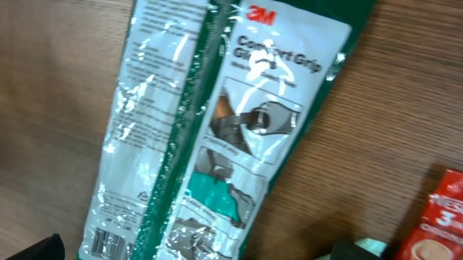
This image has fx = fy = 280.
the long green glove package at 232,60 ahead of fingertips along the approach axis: 102 mm
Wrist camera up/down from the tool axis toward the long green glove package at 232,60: up
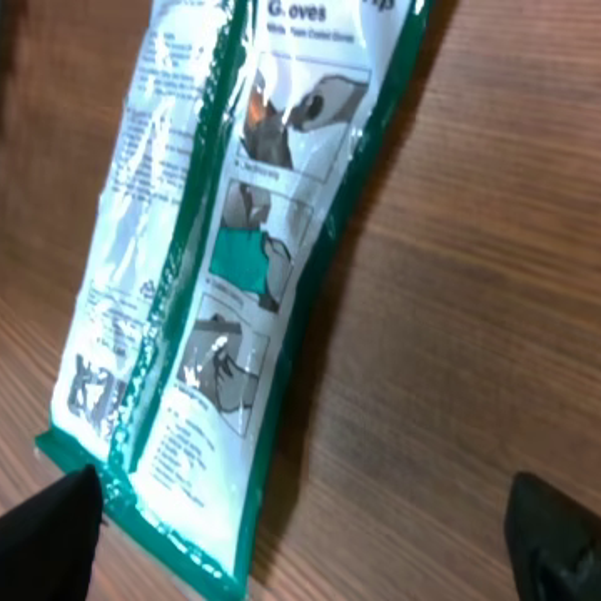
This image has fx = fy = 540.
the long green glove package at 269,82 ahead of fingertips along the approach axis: 138 mm
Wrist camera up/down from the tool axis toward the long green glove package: up
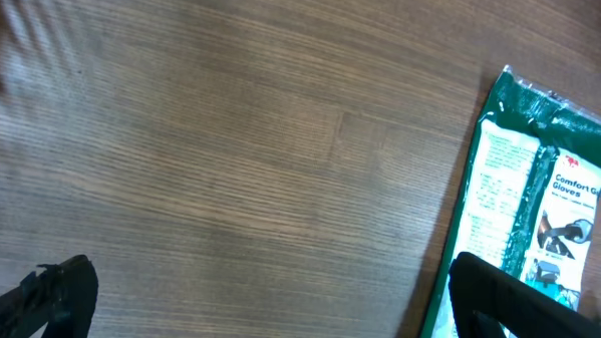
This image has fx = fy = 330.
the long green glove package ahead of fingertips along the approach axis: 156 mm
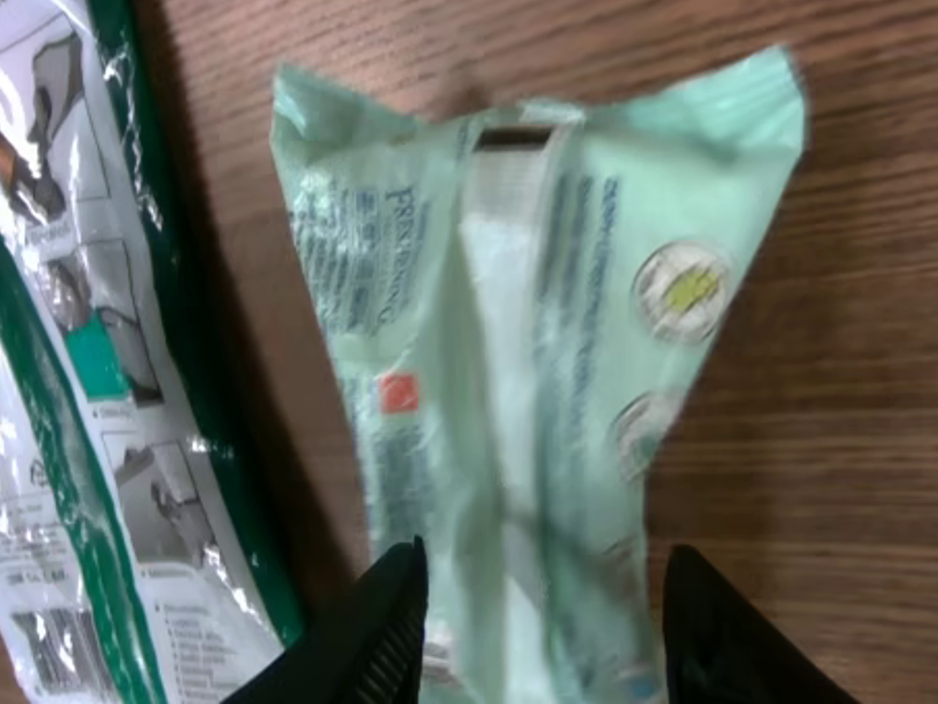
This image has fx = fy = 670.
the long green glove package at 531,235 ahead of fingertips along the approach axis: 11 mm
